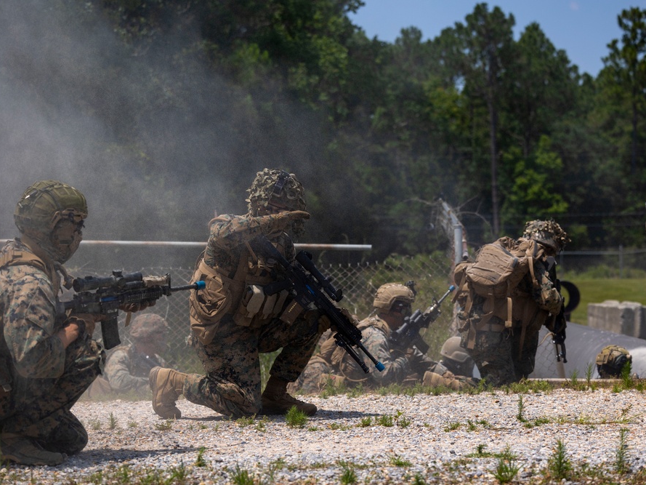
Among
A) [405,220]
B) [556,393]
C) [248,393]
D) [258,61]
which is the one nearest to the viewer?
[248,393]

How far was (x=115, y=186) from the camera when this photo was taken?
96.0 feet

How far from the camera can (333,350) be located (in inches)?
593

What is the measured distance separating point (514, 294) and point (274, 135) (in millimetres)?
24054

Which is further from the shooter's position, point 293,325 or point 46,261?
point 293,325

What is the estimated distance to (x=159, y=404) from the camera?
37.5 ft

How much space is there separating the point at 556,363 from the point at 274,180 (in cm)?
804

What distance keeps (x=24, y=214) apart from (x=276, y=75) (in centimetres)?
3191

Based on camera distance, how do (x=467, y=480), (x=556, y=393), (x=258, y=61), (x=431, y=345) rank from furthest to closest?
(x=258, y=61)
(x=431, y=345)
(x=556, y=393)
(x=467, y=480)

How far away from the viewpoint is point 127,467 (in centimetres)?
787

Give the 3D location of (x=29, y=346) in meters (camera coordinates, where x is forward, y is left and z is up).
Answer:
(7.71, 1.37, -0.48)

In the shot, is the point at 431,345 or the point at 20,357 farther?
the point at 431,345

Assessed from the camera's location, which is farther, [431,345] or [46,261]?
[431,345]

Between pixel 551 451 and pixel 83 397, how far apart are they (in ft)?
24.6

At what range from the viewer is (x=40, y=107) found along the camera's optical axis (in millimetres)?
27911

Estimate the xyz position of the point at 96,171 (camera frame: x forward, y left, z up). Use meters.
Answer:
(28.64, 3.93, 1.23)

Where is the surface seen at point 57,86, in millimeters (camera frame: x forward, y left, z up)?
(28222, 4537, 2653)

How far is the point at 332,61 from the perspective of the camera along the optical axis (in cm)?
4909

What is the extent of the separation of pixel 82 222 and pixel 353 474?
7.58 ft

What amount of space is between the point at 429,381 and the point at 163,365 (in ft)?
10.1

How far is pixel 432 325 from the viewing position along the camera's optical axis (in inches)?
748

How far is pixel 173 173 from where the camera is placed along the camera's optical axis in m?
31.7

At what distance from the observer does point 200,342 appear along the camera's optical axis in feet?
36.3
